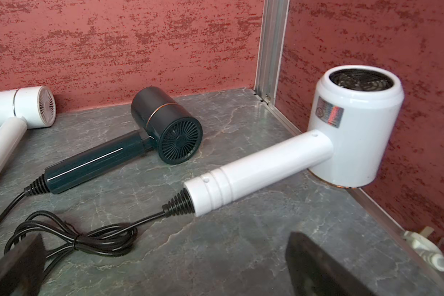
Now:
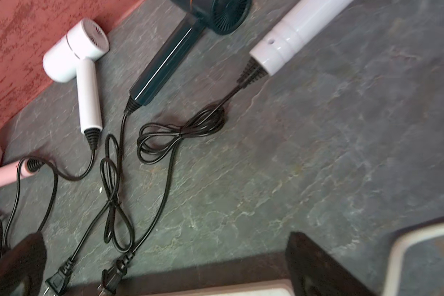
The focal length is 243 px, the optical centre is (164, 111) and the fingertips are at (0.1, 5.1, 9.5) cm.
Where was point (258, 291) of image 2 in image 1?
out of view
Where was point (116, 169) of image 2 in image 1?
out of view
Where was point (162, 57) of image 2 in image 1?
[98, 153]
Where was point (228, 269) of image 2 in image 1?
out of view
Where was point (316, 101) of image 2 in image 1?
[231, 265]
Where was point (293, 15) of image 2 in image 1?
[230, 168]
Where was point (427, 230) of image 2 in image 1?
out of view
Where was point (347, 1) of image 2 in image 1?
[273, 179]
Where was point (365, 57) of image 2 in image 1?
[281, 238]
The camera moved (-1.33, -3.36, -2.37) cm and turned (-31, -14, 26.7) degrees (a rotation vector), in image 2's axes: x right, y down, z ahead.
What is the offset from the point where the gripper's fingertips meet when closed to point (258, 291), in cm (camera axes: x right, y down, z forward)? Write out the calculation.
Same point in image 1: out of view, so can't triangulate
Depth by eye ≈ 18.7 cm
Right of the camera ≈ 7.2 cm
Down from the camera ≈ 13.0 cm
Offset = (right, down, depth) - fingertips = (7.2, 13.0, 18.7) - (0.1, 5.1, 9.5) = (7.1, 7.9, 9.2) cm
Would the fingertips close on that exact spot? no
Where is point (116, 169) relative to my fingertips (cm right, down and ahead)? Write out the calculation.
Same point in image 1: out of view, so can't triangulate
Depth by eye ≈ 33.7 cm
Right of the camera ≈ -6.7 cm
Down from the camera ≈ 7.6 cm
Offset = (right, down, depth) - fingertips = (-6.7, 7.6, 33.7) - (0.1, 5.1, 9.5) = (-6.8, 2.5, 24.2) cm
Would the fingertips close on that exact spot? no
